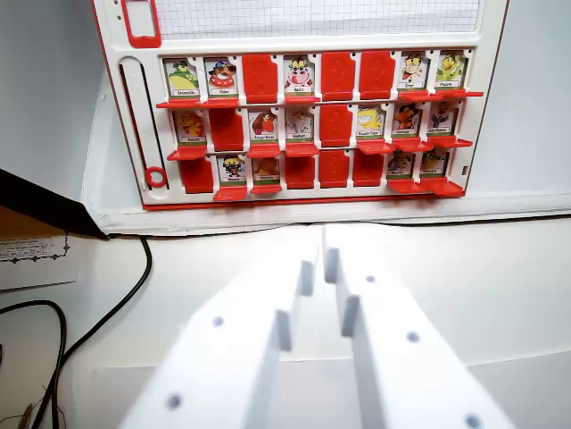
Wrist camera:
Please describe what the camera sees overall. A white and red game board with rows of cartoon character cards and red flaps sits on a white surface. Two pale gripper fingers reach in from the bottom of the view. Black cables run along the left side.
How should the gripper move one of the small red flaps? Push it gently along its hinge.
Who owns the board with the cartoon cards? I can't tell who owns it from the photo.
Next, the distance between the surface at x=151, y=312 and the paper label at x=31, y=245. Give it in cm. The vector from the surface at x=151, y=312 to the paper label at x=31, y=245 has a length of 14.1 centimetres.
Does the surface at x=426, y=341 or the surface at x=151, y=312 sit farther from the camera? Of the surface at x=426, y=341 and the surface at x=151, y=312, the more distant from the viewpoint is the surface at x=151, y=312.
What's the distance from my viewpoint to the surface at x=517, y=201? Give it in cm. Measured from the camera, the surface at x=517, y=201 is 31.5 centimetres away.
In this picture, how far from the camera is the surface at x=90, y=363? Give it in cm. In this image, the depth of the surface at x=90, y=363 is roughly 26.3 centimetres.
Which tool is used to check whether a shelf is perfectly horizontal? A spirit level.
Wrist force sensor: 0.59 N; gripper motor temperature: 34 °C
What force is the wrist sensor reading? 0.59 N
